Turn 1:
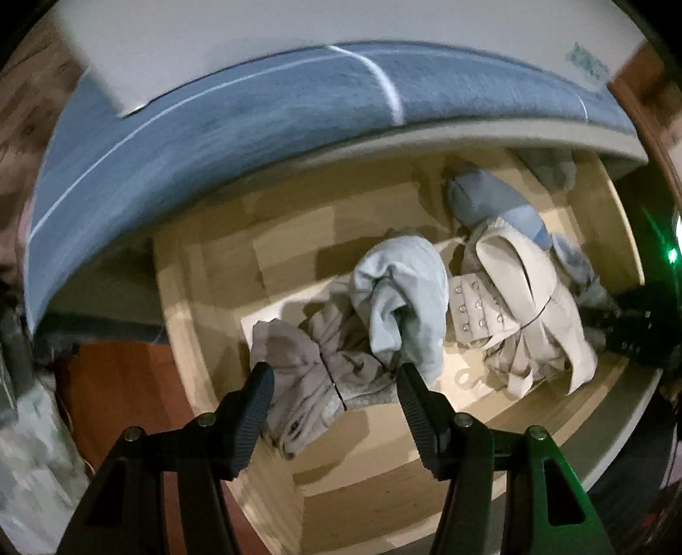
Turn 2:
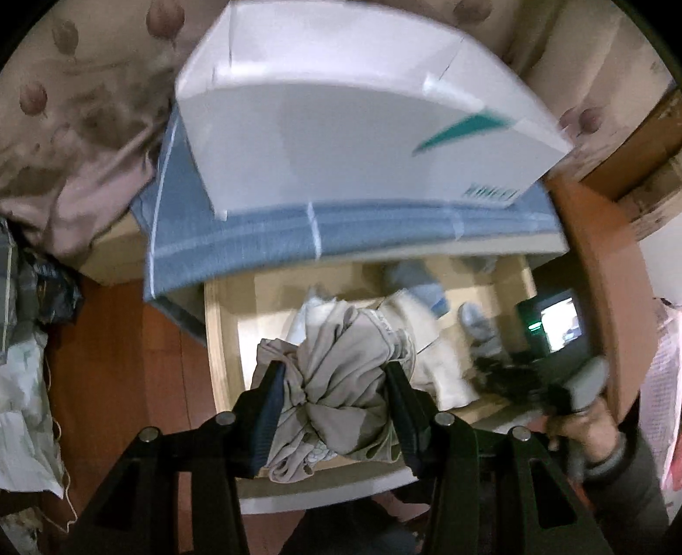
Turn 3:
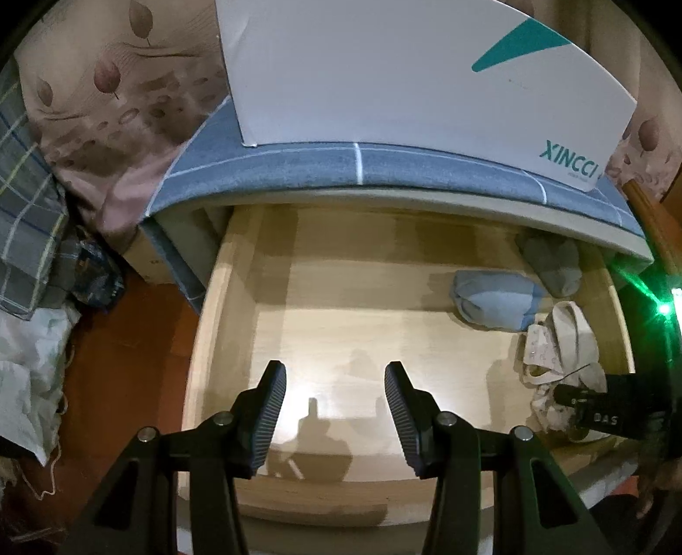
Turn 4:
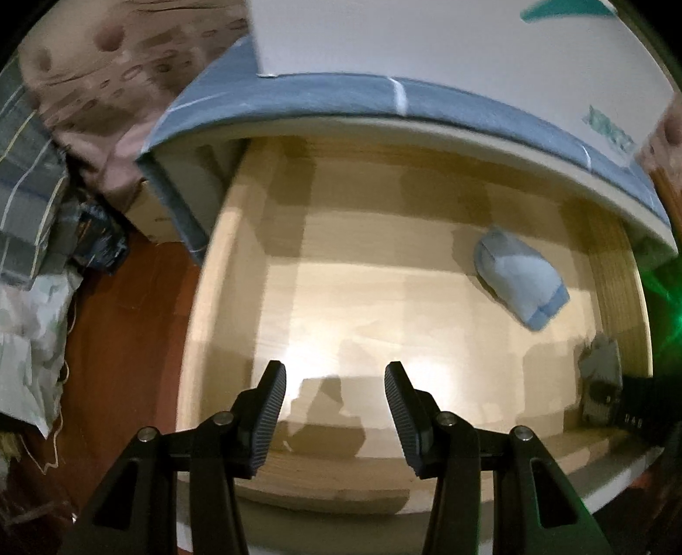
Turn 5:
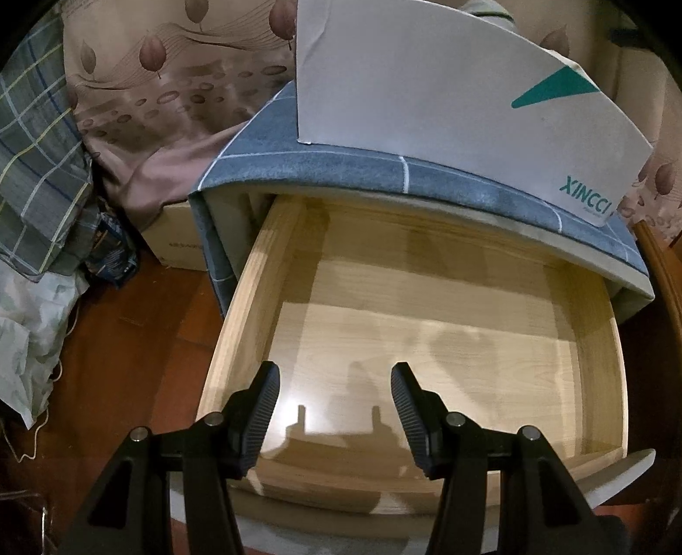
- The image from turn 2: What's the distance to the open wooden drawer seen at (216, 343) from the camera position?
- 21.9 centimeters
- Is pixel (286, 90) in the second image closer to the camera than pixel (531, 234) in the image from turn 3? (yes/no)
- yes
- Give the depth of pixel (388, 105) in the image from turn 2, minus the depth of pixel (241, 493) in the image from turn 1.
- 2.9 centimeters
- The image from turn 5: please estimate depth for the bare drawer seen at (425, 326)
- 25.9 centimeters
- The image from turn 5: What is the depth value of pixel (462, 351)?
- 24.7 centimeters
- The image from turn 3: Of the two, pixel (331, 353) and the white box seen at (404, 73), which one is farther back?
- pixel (331, 353)
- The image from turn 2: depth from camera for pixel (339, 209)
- 20.4 centimeters
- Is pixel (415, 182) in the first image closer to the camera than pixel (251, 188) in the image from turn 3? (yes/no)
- no
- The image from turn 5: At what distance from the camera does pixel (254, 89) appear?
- 40.1 centimeters
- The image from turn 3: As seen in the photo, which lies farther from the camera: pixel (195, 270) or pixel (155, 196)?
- pixel (195, 270)
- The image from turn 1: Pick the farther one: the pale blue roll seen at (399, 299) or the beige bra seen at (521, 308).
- the beige bra
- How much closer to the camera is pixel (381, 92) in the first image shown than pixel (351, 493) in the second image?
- 11.4 centimeters
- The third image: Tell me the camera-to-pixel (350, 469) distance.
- 17.7 centimeters
